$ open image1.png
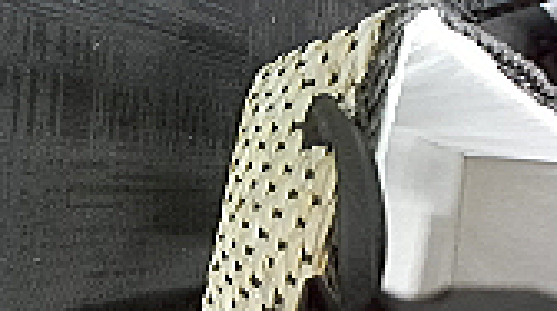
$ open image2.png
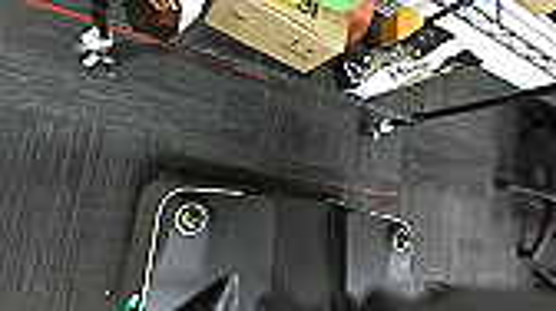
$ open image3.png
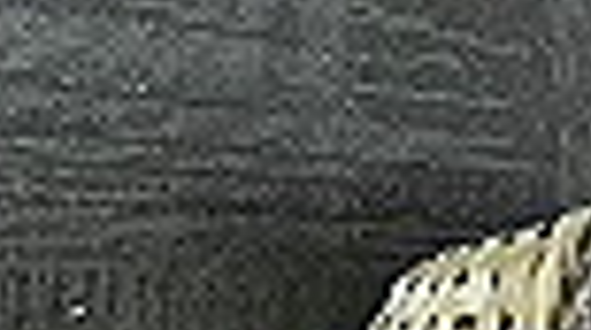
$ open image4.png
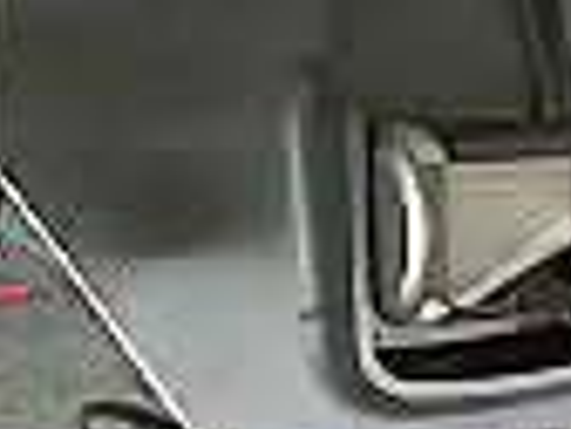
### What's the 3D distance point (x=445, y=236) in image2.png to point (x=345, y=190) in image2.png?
61.4 centimeters

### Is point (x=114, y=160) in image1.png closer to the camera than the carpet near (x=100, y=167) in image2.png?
yes

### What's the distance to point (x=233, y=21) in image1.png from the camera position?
55.3 centimeters

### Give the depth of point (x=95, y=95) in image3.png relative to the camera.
34.1 centimeters

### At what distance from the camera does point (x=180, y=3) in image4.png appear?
40.8 centimeters

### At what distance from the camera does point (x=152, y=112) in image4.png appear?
39.8 centimeters

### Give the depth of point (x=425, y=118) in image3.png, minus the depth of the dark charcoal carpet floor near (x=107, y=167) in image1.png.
-5.7 centimeters

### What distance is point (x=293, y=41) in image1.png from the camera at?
64.9 centimeters

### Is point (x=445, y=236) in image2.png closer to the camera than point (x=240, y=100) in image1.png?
no

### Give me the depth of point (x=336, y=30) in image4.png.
47.0 centimeters

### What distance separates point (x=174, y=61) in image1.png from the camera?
48.6 centimeters

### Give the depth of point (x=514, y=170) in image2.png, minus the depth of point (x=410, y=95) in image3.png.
127.3 centimeters

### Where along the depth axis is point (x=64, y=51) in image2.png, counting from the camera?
66.9 centimeters

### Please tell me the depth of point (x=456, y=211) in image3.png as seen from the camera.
36.4 centimeters

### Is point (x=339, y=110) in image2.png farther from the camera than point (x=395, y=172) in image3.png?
yes

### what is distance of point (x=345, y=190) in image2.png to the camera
106.3 centimeters

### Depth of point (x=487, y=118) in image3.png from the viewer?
38.8 centimeters

